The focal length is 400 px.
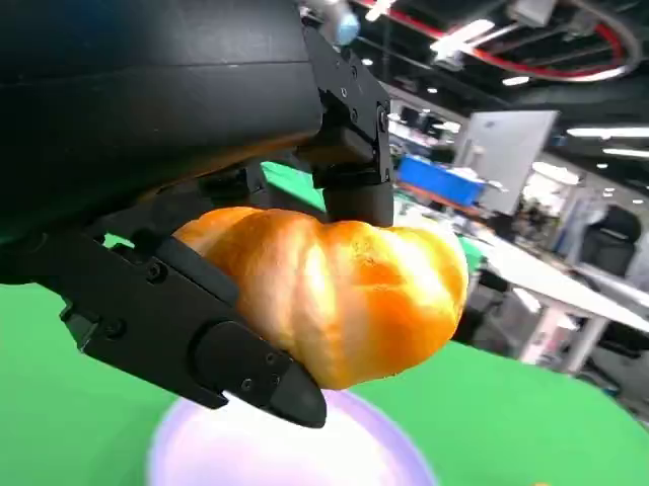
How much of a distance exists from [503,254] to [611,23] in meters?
3.99

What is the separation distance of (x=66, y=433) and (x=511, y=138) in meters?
1.48

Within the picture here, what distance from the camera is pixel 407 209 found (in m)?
1.07

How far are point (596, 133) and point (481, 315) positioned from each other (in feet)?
13.93

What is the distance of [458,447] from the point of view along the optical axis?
382 mm

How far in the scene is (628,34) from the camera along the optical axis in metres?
3.91

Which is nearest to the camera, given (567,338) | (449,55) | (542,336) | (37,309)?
(37,309)

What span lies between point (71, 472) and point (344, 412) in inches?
7.80

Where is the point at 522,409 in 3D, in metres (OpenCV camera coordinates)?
(0.242, 0.208, 0.497)

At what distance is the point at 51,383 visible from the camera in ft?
0.95

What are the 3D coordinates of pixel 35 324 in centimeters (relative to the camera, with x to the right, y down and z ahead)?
(-25.4, 7.0, 34.2)

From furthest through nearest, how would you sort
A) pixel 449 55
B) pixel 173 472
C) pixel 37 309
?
pixel 449 55, pixel 37 309, pixel 173 472

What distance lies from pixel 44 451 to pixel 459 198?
1057 mm

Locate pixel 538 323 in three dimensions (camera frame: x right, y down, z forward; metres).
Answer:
(0.662, 0.251, 1.258)

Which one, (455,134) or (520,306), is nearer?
(520,306)

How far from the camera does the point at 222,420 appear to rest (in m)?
0.30

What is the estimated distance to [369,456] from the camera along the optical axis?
0.32m

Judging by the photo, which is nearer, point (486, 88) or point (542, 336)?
point (542, 336)

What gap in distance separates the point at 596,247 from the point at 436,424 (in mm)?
3088

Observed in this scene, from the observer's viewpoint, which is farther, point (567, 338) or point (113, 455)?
point (567, 338)

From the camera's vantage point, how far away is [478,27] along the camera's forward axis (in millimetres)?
5357

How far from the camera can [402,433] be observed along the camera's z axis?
0.32 meters

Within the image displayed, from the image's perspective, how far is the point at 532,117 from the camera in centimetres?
133.1
